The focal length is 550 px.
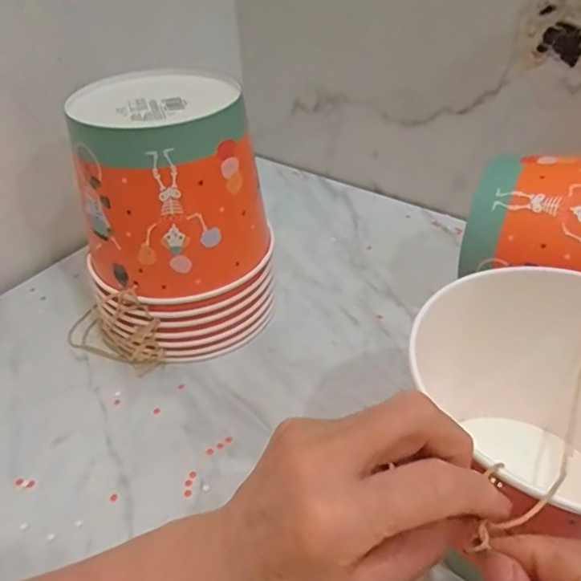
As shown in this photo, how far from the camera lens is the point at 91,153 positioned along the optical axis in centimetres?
38.0

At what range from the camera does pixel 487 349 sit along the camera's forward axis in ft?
1.21

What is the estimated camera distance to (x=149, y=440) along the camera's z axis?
413 millimetres

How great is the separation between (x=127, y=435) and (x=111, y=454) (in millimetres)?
19

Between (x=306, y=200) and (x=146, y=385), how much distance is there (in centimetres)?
32.2

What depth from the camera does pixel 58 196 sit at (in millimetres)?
572

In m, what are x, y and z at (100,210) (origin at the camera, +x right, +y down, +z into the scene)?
(-0.139, -0.058, 0.400)

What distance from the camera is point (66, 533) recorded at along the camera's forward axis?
35.8 cm

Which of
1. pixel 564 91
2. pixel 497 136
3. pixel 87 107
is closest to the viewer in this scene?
pixel 87 107

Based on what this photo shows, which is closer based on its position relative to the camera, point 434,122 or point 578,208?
point 578,208

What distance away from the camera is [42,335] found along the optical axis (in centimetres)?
49.7

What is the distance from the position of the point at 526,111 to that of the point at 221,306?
35.3 centimetres

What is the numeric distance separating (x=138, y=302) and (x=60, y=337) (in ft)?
0.38

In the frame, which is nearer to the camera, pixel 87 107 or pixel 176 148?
pixel 176 148

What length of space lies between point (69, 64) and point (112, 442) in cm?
35.3

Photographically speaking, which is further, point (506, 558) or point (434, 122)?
point (434, 122)

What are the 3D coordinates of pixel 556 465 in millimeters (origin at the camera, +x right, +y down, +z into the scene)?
(183, 120, 375)

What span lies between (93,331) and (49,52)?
10.13 inches

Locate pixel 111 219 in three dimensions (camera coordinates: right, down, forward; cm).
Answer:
(-13.0, -5.2, 39.9)

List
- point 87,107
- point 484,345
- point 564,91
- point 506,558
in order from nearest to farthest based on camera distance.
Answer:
point 506,558, point 484,345, point 87,107, point 564,91

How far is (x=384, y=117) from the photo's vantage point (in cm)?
63.2

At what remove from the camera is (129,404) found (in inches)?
17.32

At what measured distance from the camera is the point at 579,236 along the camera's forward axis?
0.39 metres
